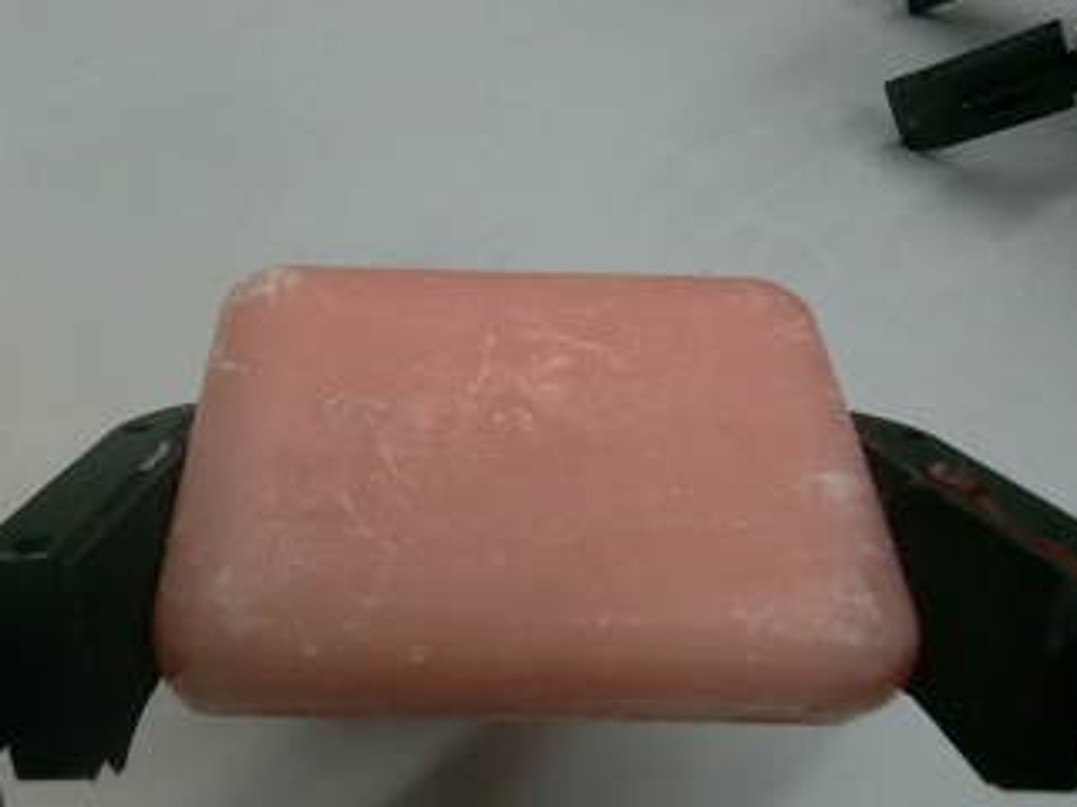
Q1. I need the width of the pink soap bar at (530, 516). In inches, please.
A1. The width across the pink soap bar at (530, 516) works out to 1.9 inches.

